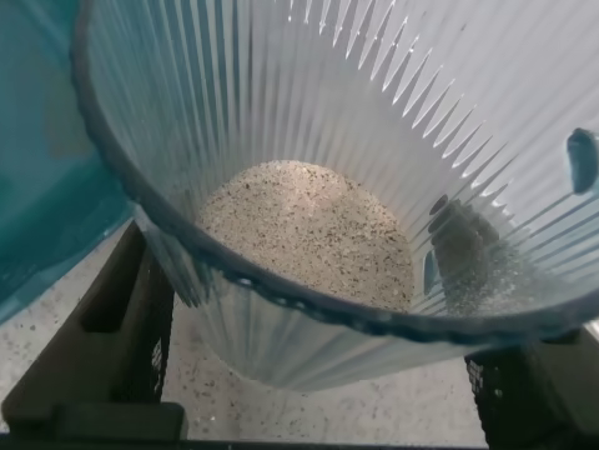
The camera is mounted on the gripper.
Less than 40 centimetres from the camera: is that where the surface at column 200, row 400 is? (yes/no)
yes
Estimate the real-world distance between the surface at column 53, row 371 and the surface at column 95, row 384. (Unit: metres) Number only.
0.008
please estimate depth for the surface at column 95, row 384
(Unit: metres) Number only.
0.066
